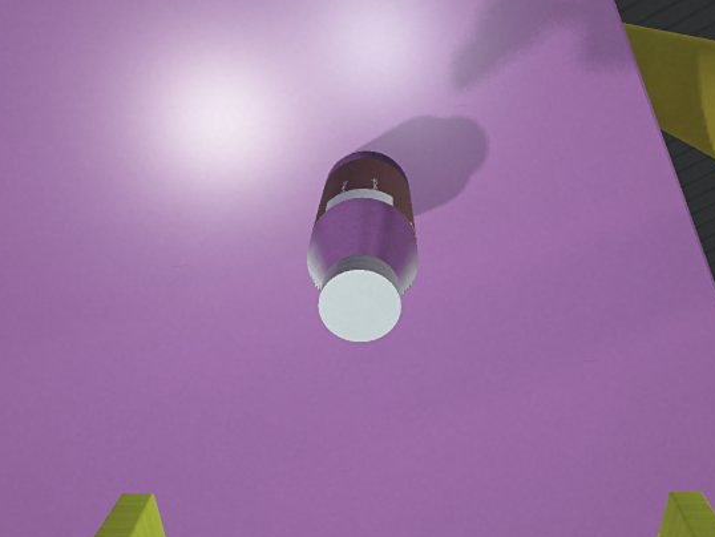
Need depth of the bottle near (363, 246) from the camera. 23.2 centimetres
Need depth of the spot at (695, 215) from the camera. 122.4 centimetres
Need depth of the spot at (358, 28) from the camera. 30.2 centimetres
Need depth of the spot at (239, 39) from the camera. 30.7 centimetres
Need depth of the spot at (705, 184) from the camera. 119.4 centimetres
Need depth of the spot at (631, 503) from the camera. 43.3 centimetres
